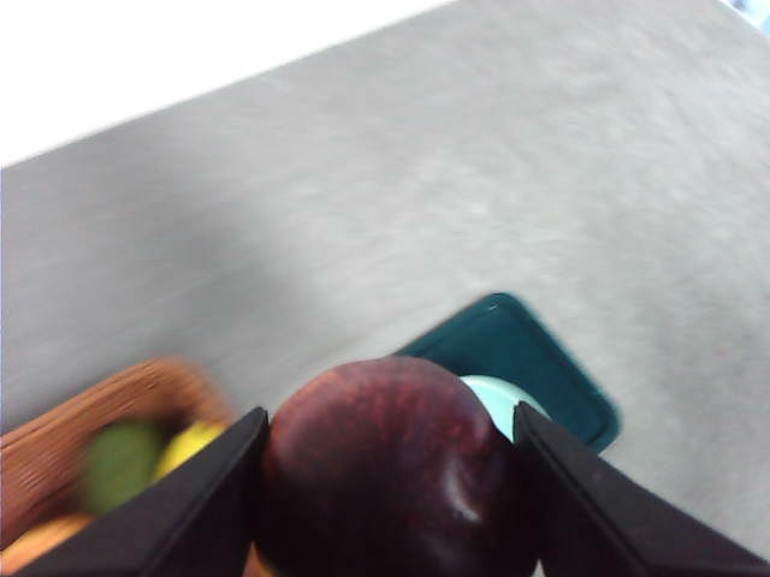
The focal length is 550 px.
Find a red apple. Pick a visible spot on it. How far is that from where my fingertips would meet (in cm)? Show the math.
Where the fingertips would meet: at (398, 420), depth ≈ 12.3 cm
Red apple: at (389, 471), depth ≈ 9.0 cm
Ahead = object depth - fingertip depth = 9.0 - 12.3 = -3.3 cm
Right of the fingertips ≈ -0.2 cm
Down from the fingertips ≈ 0.0 cm
Total distance = sqrt(ahead^2 + right^2 + down^2) = sqrt((-3.3)^2 + (-0.2)^2 + 0.0^2) = 3.3 cm
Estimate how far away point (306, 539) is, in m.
0.091
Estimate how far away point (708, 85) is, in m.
0.701
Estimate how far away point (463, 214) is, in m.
0.562
